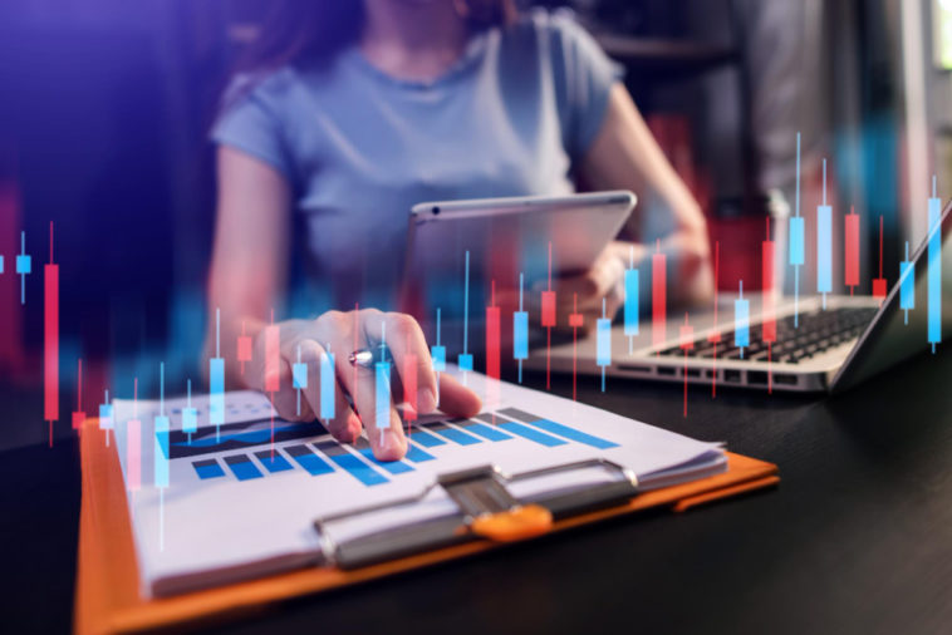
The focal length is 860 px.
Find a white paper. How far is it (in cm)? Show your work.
Pixel: (300, 498)
Opposite edges: (129, 508), (712, 443)
Span in the image = sqrt((712 - 129)^2 + (508 - 443)^2) = 587 px
Physical span: about 22.6 cm
Distance from the camera = focal length * physical span / span in the image = 860 * 22.6 / 587 = 33.1 cm
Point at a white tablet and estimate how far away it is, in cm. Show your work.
Pixel: (511, 237)
Opposite edges: (406, 255), (629, 215)
Span in the image = sqrt((629 - 406)^2 + (255 - 215)^2) = 227 px
Physical span: about 14.6 cm
Distance from the camera = focal length * physical span / span in the image = 860 * 14.6 / 227 = 55.3 cm
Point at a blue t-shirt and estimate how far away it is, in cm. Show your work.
Pixel: (420, 142)
Opposite edges: (292, 183), (616, 74)
Span in the image = sqrt((616 - 292)^2 + (183 - 74)^2) = 342 px
Physical span: about 35.7 cm
Distance from the camera = focal length * physical span / span in the image = 860 * 35.7 / 342 = 89.8 cm
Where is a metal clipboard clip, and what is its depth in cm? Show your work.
Pixel: (475, 511)
Opposite edges: (322, 544), (636, 478)
Span in the image = sqrt((636 - 322)^2 + (544 - 478)^2) = 321 px
Physical span: about 11.6 cm
Distance from the camera = focal length * physical span / span in the image = 860 * 11.6 / 321 = 31.1 cm
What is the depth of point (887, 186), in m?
1.223
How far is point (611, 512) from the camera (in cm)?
32.5
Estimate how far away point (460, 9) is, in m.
0.975
